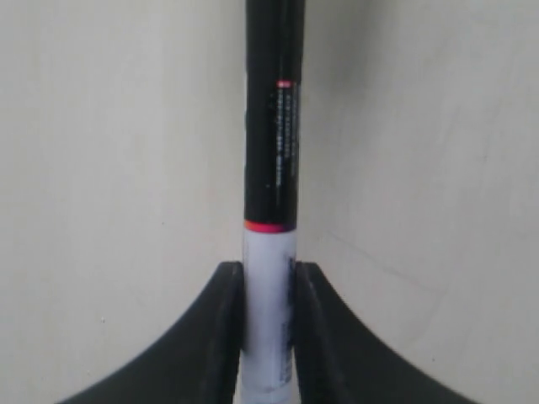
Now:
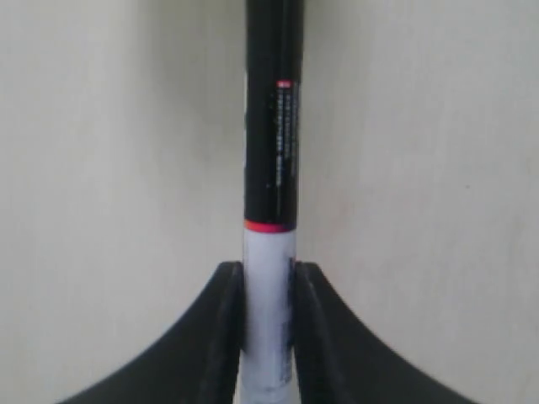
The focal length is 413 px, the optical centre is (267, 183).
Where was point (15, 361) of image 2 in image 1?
[47, 263]
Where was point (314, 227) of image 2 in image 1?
[401, 68]
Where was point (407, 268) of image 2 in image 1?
[518, 103]
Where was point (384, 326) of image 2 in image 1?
[484, 180]
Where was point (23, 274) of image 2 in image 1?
[60, 164]
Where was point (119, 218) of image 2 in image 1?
[168, 87]
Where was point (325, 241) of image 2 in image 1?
[414, 84]
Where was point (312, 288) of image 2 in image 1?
on the gripper
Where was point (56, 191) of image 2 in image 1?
[99, 64]
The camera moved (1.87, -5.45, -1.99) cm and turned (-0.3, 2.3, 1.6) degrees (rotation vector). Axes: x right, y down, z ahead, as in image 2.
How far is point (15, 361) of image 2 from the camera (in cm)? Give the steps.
Same point in image 1: (47, 263)
Lens distortion: small
Without the rotation = (47, 263) rotated by (0.3, -2.3, -1.6) degrees = (28, 269)
Shift in y = 269 - 361 = -92 px
Pixels from centre = 269 - 183 = 86 px
Depth = (focal length * move down - pixels from centre * move ahead) / shift = (413 * (-5.45) - 86 * (-1.99)) / (-92) = (-2250.85 - (-171.14)) / (-92) = -2079.71 / (-92) = 22.6 cm
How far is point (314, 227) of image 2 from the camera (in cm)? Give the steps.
Same point in image 1: (401, 68)
Lens distortion: small
Without the rotation = (401, 68) rotated by (0.3, -2.3, -1.6) degrees = (380, 64)
Shift in y = 64 - 227 = -163 px
Pixels from centre = 64 - 183 = -119 px
Depth = (focal length * move down - pixels from centre * move ahead) / shift = (413 * (-5.45) - (-119) * (-1.99)) / (-163) = (-2250.85 - 236.81) / (-163) = -2487.66 / (-163) = 15.3 cm
